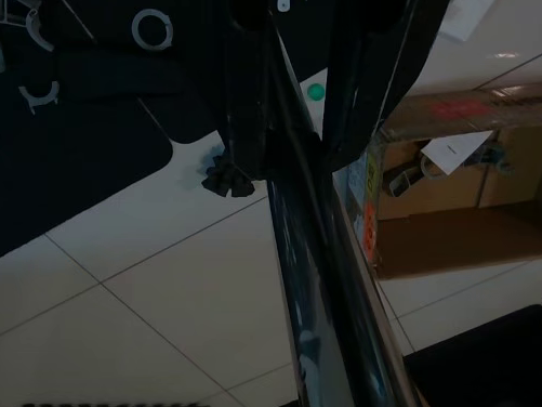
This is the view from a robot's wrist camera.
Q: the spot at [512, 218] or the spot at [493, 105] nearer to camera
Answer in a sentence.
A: Of the spot at [512, 218] and the spot at [493, 105], nearest the camera position is the spot at [493, 105].
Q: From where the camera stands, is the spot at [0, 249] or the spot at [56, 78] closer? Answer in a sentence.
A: Between the spot at [0, 249] and the spot at [56, 78], the lens is nearest to the spot at [56, 78].
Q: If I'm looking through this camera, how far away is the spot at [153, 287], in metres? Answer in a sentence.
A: The camera's distance to the spot at [153, 287] comes out to 0.937 meters.
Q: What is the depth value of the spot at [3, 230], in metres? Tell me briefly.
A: The depth of the spot at [3, 230] is 0.791 meters.
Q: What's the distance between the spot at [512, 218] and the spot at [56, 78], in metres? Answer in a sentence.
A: The distance separating the spot at [512, 218] and the spot at [56, 78] is roughly 0.904 meters.
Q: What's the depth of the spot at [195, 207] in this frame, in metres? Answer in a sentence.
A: The camera is separated from the spot at [195, 207] by 0.840 meters.
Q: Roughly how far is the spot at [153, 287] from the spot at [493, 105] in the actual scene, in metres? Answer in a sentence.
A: The distance of the spot at [153, 287] from the spot at [493, 105] is about 0.756 meters.
